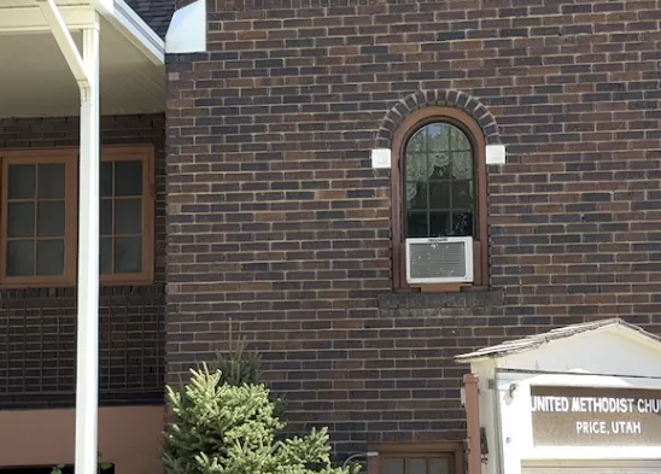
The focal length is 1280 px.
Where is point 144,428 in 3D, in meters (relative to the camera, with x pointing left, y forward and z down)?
(1.53, 10.42, 1.57)

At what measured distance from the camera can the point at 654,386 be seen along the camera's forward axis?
21.1ft

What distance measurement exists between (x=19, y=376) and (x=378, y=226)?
4039 millimetres

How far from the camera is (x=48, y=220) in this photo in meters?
12.2

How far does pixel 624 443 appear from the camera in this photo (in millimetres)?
6317

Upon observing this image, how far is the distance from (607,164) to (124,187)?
4.74 m

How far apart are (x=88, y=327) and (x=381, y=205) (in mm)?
2456

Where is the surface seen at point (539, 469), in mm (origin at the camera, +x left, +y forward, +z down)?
(-982, 6034, 1094)

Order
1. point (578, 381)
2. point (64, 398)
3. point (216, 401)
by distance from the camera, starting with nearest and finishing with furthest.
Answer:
point (578, 381) < point (216, 401) < point (64, 398)

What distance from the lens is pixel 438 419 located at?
374 inches

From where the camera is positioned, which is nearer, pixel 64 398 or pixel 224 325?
pixel 224 325

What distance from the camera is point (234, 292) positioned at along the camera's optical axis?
31.7 ft

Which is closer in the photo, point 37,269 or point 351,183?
point 351,183

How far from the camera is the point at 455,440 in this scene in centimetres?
950

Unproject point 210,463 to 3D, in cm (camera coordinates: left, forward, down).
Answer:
(78, 829, 148)

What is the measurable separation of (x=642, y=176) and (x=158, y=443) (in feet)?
14.0

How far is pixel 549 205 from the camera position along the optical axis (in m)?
9.69

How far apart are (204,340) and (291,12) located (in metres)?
2.64

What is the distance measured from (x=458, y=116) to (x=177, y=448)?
3.36 metres

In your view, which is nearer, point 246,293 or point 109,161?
point 246,293

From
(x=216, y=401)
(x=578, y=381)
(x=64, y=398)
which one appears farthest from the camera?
(x=64, y=398)

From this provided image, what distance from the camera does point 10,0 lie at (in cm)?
880

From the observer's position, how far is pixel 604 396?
629 centimetres
